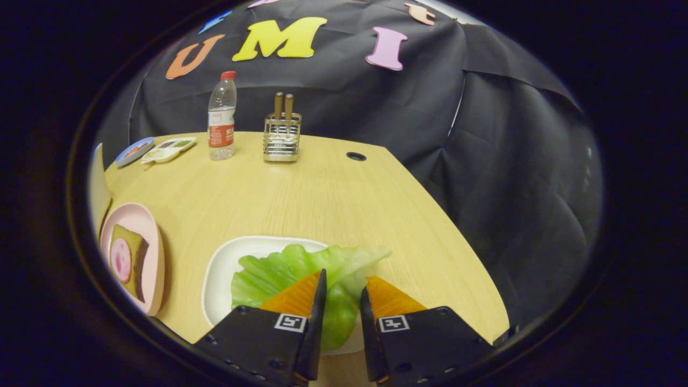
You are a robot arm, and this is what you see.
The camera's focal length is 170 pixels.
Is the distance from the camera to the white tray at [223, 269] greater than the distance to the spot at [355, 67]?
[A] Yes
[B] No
B

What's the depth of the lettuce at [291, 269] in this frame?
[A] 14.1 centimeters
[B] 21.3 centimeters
A

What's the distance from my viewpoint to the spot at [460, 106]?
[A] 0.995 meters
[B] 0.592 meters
B

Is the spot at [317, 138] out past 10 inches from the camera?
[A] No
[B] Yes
B

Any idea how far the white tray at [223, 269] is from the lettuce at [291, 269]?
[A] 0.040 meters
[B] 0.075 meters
B

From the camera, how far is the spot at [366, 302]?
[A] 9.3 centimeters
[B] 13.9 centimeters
A

